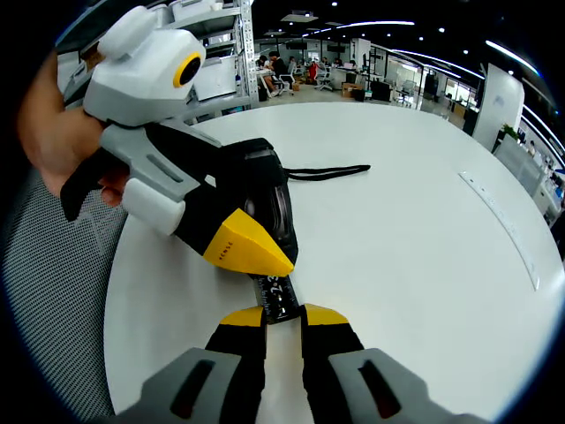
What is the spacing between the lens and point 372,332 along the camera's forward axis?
0.106m

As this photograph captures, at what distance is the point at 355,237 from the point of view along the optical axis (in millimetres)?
163

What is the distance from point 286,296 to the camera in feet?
0.381

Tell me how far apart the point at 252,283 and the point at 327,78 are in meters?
5.235

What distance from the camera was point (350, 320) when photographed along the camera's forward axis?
4.50 inches

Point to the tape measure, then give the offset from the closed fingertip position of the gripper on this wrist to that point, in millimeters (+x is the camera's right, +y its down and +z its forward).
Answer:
(256, 185), offset (-21, -81, -19)

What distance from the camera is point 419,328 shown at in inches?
3.91

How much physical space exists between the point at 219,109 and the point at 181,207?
3.251 feet

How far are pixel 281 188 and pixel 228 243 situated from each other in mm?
45

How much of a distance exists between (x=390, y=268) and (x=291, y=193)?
12.8 cm

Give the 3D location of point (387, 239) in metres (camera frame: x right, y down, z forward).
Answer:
(0.097, 0.019, 0.158)

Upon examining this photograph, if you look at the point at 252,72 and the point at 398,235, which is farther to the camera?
the point at 252,72

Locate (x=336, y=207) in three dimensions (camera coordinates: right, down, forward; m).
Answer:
(0.053, -0.013, 0.189)

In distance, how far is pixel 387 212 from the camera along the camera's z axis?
18.1 centimetres

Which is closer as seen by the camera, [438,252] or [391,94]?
[438,252]

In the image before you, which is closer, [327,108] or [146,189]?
[146,189]

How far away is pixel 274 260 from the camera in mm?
102

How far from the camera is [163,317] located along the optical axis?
116mm
